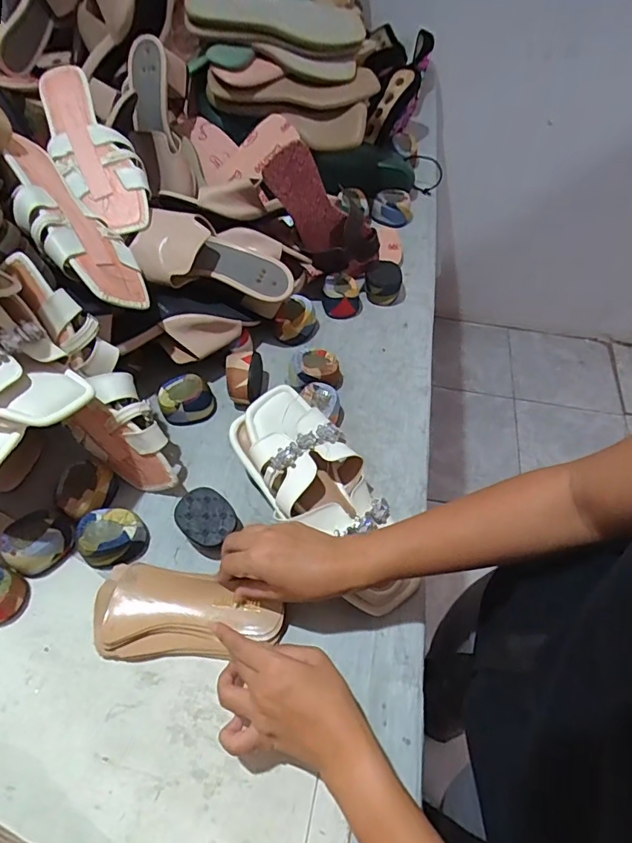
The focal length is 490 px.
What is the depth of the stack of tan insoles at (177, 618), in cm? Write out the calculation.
Edges: (93, 611), (284, 611)
True span: about 17.3 cm
Span in the image = 284 - 93 = 191 px
Depth = focal length * true span / span in the image = 490 * 17.3 / 191 = 44.4 cm
